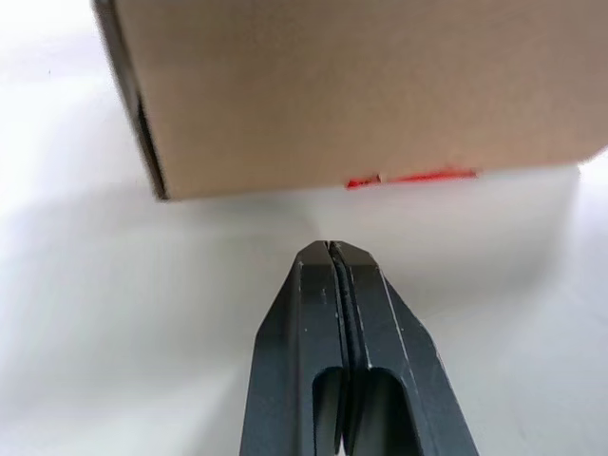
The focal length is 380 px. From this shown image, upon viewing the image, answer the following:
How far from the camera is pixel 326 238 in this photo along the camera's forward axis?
10.3cm

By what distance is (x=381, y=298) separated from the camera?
68mm

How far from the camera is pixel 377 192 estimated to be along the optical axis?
0.364 feet

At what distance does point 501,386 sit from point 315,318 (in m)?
0.06

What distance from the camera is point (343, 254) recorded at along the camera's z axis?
8.0cm

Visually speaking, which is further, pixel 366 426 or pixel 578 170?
pixel 578 170

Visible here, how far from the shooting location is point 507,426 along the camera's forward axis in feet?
0.28

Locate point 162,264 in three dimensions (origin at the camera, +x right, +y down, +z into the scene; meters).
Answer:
(-0.037, 0.009, 0.098)

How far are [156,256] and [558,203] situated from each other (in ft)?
0.39

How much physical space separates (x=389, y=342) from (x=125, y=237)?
77 millimetres

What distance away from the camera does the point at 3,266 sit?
9.8cm

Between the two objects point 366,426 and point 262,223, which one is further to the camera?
point 262,223

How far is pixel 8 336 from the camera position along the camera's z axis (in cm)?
9.0

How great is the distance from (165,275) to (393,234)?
0.205 ft

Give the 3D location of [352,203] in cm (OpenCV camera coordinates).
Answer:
(1.4, -0.8, 10.8)

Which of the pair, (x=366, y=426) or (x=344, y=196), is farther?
(x=344, y=196)

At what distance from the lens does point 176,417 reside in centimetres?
8.1

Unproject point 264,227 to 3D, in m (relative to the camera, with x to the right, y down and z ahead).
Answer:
(-0.011, -0.001, 0.102)

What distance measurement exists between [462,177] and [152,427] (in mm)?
108

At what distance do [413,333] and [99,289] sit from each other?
0.263ft

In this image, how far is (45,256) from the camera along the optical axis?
101 millimetres
